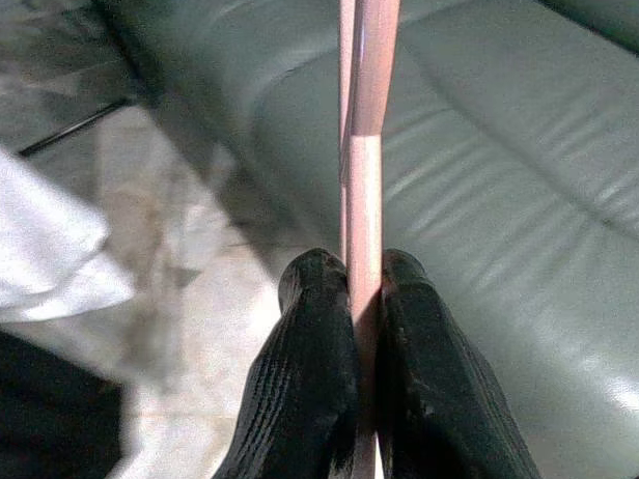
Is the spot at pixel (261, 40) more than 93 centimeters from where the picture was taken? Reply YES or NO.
NO
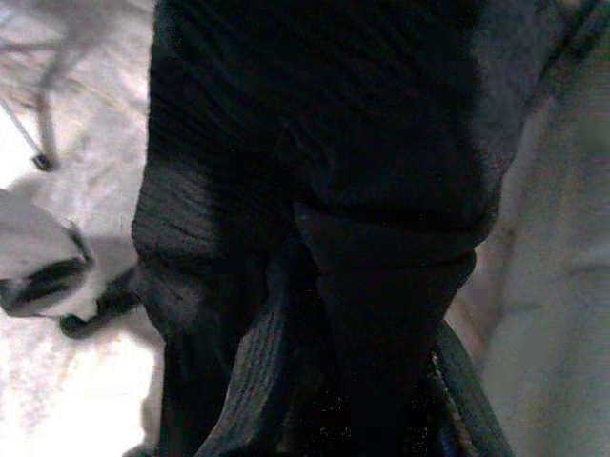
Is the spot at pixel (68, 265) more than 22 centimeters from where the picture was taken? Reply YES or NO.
YES
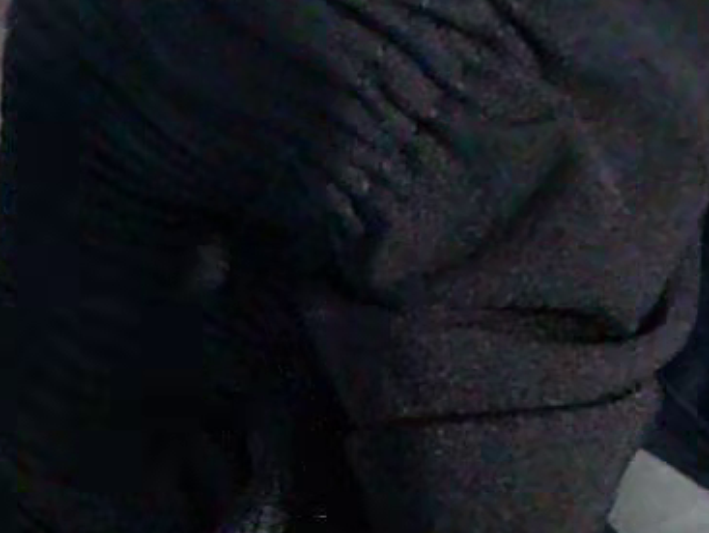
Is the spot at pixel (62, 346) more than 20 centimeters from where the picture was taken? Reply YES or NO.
NO
